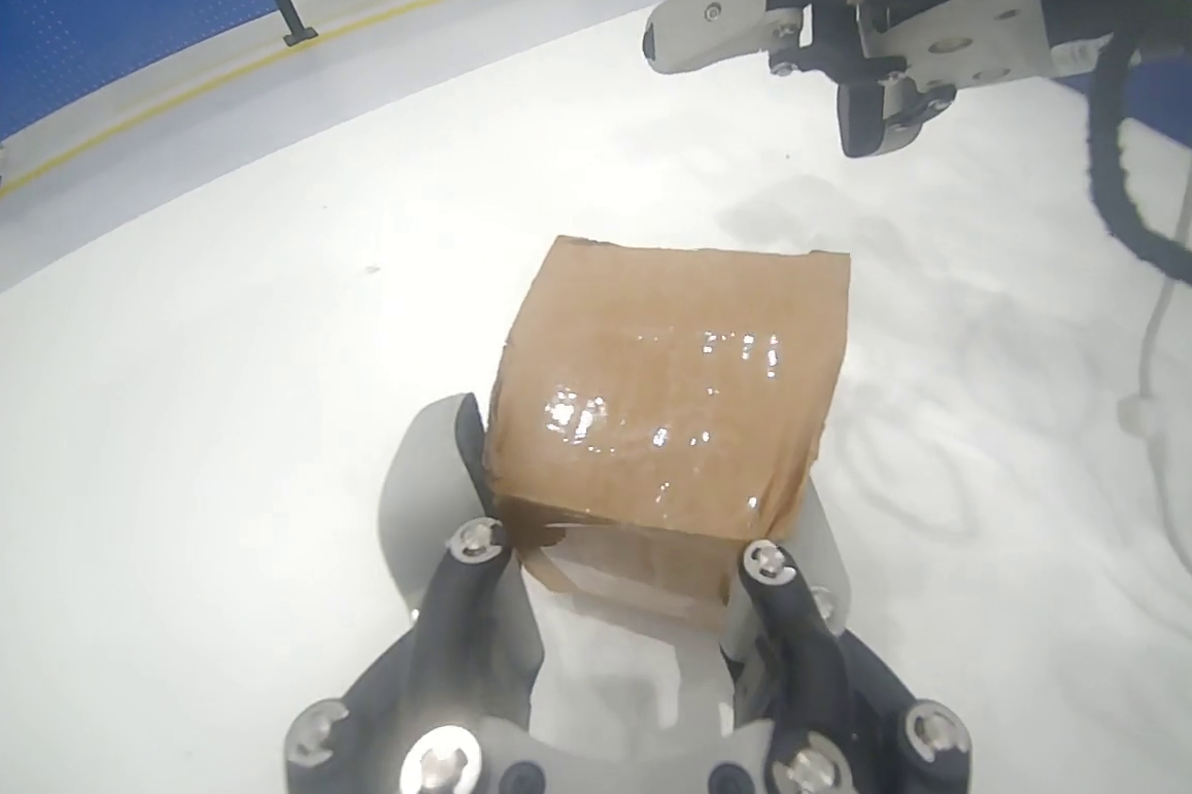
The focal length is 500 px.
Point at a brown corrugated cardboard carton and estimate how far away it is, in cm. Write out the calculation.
Position in the image: (640, 493)
Edge pixels: (499, 373), (816, 450)
Span in the image = √((816 - 499)² + (450 - 373)²) = 326 px
True span ≈ 7.6 cm
Depth = focal length · true span / span in the image = 500 · 7.6 / 326 = 11.7 cm
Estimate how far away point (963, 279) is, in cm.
24.2
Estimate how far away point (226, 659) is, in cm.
17.1
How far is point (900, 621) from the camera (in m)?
0.165
